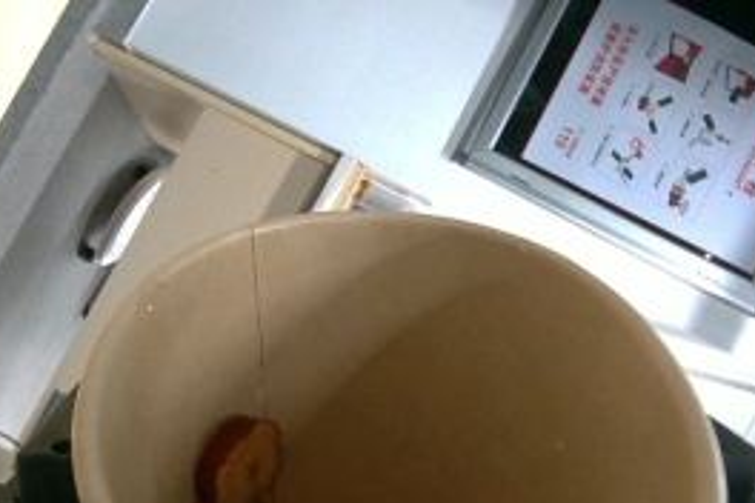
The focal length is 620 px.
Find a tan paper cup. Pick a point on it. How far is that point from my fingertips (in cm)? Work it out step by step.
Where the fingertips would meet: pixel (353, 379), depth ≈ 11.2 cm
Tan paper cup: pixel (501, 481), depth ≈ 11.4 cm
Ahead = object depth - fingertip depth = 11.4 - 11.2 = 0.2 cm
Right of the fingertips ≈ 2.7 cm
Down from the fingertips ≈ 1.9 cm
Straight-line distance = √(ahead² + right² + down²) = √(0.2² + 2.7² + 1.9²) = 3.3 cm
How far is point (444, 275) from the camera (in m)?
0.10
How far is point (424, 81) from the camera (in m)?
1.45
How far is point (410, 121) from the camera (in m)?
1.45
